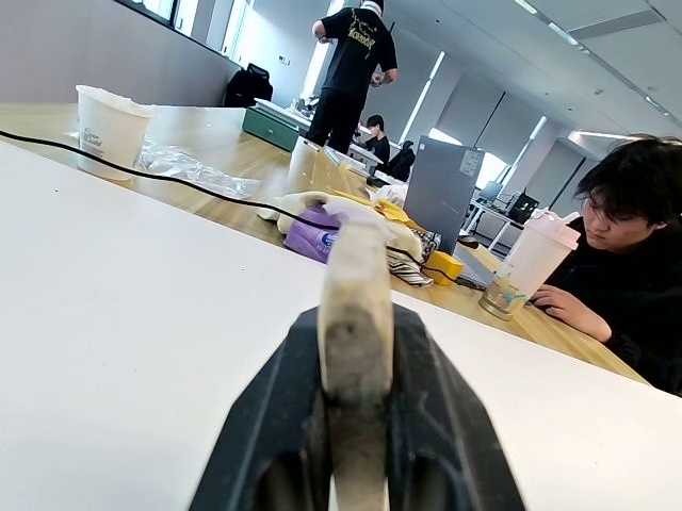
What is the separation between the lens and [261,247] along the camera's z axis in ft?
1.118

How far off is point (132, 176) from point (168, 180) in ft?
0.128

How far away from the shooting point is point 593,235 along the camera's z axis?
77.0 cm

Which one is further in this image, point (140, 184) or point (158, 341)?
point (140, 184)

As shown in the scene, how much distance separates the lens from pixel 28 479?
11.5cm

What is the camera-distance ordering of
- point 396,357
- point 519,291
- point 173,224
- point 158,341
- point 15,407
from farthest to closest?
point 519,291
point 173,224
point 158,341
point 15,407
point 396,357

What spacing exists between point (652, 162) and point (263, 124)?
1017mm

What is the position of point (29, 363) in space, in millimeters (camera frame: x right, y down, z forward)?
(-150, 39, 149)

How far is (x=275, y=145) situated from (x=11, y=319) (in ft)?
3.362

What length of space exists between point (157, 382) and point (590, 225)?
90.9cm

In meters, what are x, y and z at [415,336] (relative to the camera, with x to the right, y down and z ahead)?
(0.014, 0.012, 0.068)

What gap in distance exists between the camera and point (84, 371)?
0.519 feet

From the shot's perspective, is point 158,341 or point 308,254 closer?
point 158,341

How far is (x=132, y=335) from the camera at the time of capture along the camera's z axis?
0.187m

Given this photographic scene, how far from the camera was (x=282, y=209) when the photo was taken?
44.7cm

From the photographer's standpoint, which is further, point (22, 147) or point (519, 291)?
point (519, 291)

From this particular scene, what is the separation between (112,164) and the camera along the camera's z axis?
14.25 inches

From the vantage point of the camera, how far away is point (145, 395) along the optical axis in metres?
0.161

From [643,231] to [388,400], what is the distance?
3.016 feet

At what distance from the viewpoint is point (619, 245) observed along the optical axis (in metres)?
0.754

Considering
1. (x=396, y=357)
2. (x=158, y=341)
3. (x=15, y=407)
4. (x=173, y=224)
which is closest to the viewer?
(x=396, y=357)

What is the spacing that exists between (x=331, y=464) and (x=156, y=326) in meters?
0.176

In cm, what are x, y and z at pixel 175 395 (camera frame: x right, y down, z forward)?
(-9.0, 6.0, 16.7)
